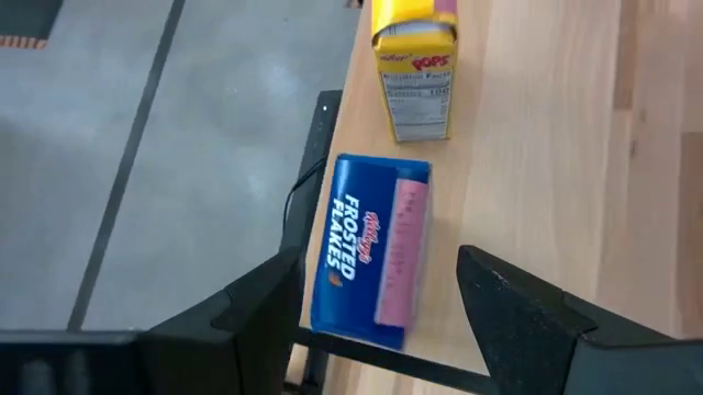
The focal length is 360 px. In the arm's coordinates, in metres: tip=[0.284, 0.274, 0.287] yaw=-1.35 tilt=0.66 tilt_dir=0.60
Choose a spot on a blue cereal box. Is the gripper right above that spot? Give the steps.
Blue cereal box: pixel (375, 236)
Where the gripper would land: (398, 267)
Error right in the image ≈ -0.008 m
Error up in the image ≈ 0.012 m
Image right, in the arm's axes = (cos(yaw), sin(yaw)) = (cos(-1.35), sin(-1.35)) = (0.219, -0.976)
Image up, in the arm's axes = (-sin(yaw), cos(yaw)) = (0.976, 0.219)
Move = error right × image right + error up × image up = -0.008 × (0.219, -0.976) + 0.012 × (0.976, 0.219) = (0.010, 0.010) m
New position = tip + move = (0.284, 0.274) + (0.010, 0.010) = (0.294, 0.284) m
Length of the move = √(0.010² + 0.010²) = 0.014 m
Lined up (within 0.02 m)? 0.014 < 0.02, so yes
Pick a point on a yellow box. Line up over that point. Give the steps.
Yellow box: pixel (413, 23)
Where the gripper would land: (398, 267)
Error right in the image ≈ 0.011 m
Error up in the image ≈ 0.103 m
Image right, in the arm's axes = (cos(yaw), sin(yaw)) = (cos(-1.35), sin(-1.35)) = (0.219, -0.976)
Image up, in the arm's axes = (-sin(yaw), cos(yaw)) = (0.976, 0.219)
Move = error right × image right + error up × image up = 0.011 × (0.219, -0.976) + 0.103 × (0.976, 0.219) = (0.103, 0.012) m
New position = tip + move = (0.284, 0.274) + (0.103, 0.012) = (0.387, 0.286) m
Length of the move = √(0.103² + 0.012²) = 0.104 m
Lined up already (within 0.02 m)? 0.104 ≥ 0.02, so no
